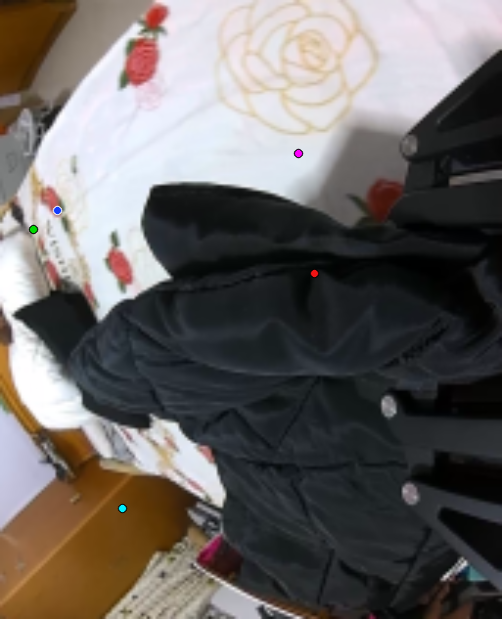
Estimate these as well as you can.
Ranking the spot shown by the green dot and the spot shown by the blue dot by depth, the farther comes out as the spot shown by the green dot.
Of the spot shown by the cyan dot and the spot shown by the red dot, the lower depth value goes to the spot shown by the red dot.
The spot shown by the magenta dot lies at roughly 10.4 inches from the camera.
